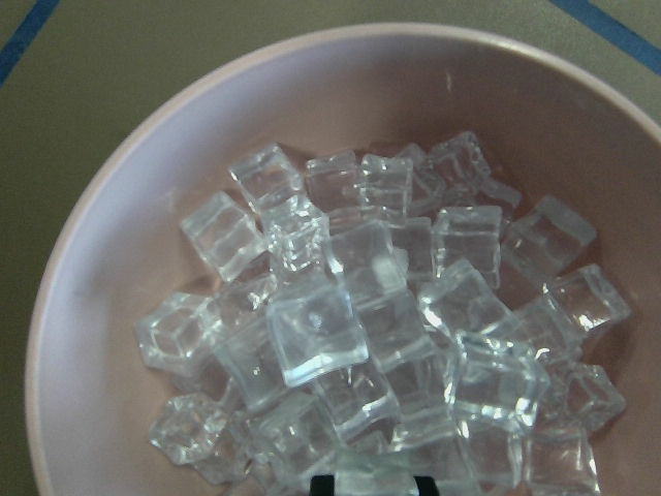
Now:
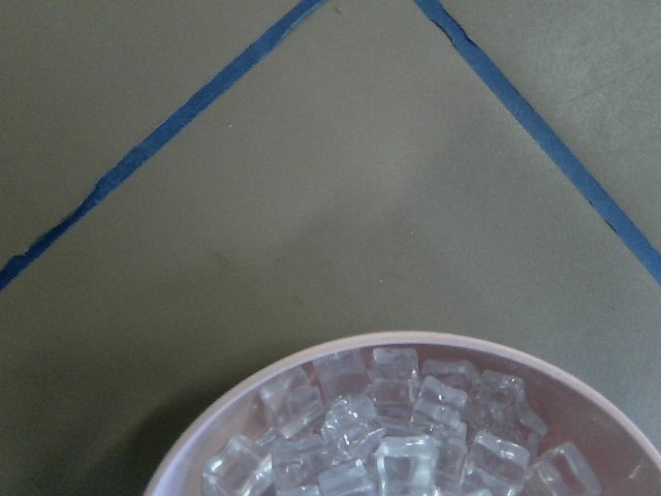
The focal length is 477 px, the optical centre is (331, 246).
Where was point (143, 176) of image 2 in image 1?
[20, 68]
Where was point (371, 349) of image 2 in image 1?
[295, 150]
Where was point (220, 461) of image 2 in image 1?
[156, 322]
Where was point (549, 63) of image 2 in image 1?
out of view
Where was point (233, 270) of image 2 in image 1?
hidden
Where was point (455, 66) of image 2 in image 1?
out of view
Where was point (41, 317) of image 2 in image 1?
out of view
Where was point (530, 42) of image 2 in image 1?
out of view
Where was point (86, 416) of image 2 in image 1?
[19, 352]
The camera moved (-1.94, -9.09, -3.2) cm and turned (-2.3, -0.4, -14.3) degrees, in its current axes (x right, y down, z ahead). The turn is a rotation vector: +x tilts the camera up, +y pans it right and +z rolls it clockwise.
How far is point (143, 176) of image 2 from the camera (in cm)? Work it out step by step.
Match in image 1: (20, 68)
Lens distortion: small
Corrected for the turn = (20, 68) rotated by (2.3, 0.4, 14.3) degrees = (75, -26)
Disparity in y = -26 − 176 = -202 px
Pixels from centre = -26 − 246 = -272 px
Depth = (focal length × move down − pixels from centre × move ahead) / disparity = (477 × (-9.09) − (-272) × (-3.2)) / (-202) = (-4335.93 − 870.4) / (-202) = -5206.33 / (-202) = 25.8 cm
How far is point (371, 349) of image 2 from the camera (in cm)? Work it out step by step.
Match in image 1: (295, 150)
Lens distortion: small
Corrected for the turn = (295, 150) rotated by (2.3, 0.4, 14.3) degrees = (325, 125)
Disparity in y = 125 − 349 = -224 px
Pixels from centre = 125 − 246 = -121 px
Depth = (focal length × move down − pixels from centre × move ahead) / disparity = (477 × (-9.09) − (-121) × (-3.2)) / (-224) = (-4335.93 − 387.2) / (-224) = -4723.13 / (-224) = 21.1 cm
